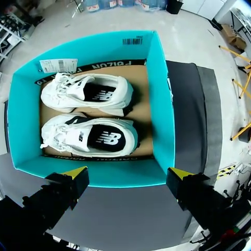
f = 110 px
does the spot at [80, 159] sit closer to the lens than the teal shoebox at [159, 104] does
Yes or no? no
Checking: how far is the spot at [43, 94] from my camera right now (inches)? 10.0 in
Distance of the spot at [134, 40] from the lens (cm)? 17.7 cm
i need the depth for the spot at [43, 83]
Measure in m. 0.312 m
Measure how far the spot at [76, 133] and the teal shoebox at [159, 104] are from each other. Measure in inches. 7.2 in
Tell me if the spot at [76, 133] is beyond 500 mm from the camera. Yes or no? no
